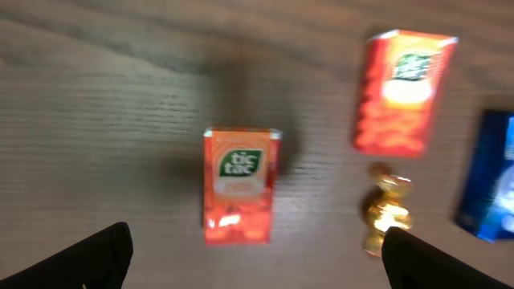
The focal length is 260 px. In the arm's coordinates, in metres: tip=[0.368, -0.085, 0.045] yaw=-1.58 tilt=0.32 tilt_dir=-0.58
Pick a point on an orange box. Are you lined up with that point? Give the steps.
Orange box: pixel (242, 148)
Spot straight below the gripper: (239, 195)
Error right in the picture ≈ 0.000 m
Error up in the picture ≈ 0.026 m
Picture right, in the arm's axes = (cos(yaw), sin(yaw)) = (cos(-1.58), sin(-1.58)) = (-0.009, -1.000)
Picture up, in the arm's axes = (-sin(yaw), cos(yaw)) = (1.000, -0.009)
Move = error right × picture right + error up × picture up = 0.000 × (-0.009, -1.000) + 0.026 × (1.000, -0.009) = (0.026, 0.000) m
Target = tip + move = (0.368, -0.085) + (0.026, 0.000) = (0.394, -0.085) m
Distance to move = √(0.026² + 0.000²) = 0.026 m
Lined up (within 0.02 m)? 0.026 ≥ 0.02, so no
